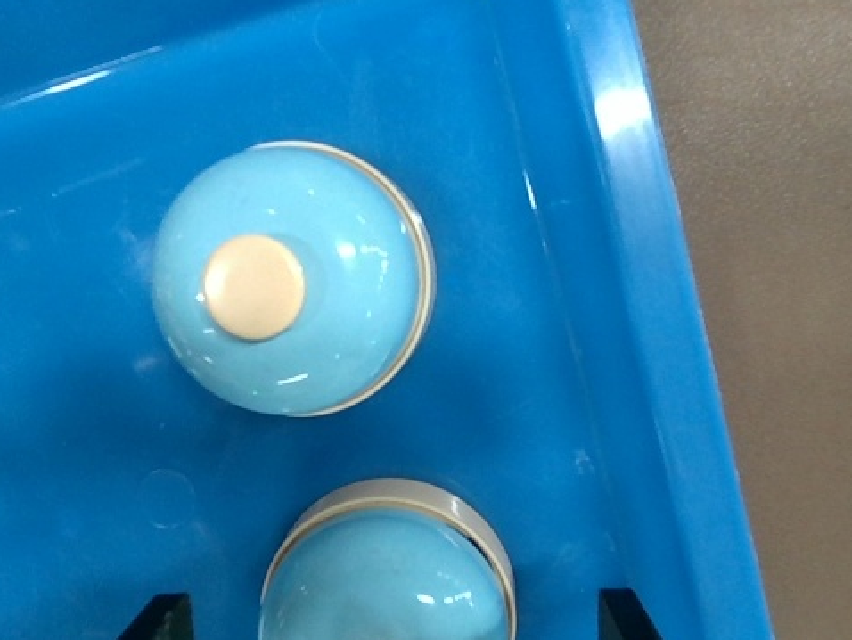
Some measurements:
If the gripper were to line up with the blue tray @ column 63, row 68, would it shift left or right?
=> left
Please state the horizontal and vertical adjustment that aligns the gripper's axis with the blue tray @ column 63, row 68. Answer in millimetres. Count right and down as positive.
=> (-80, -127)
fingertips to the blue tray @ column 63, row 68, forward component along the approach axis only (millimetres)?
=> 17
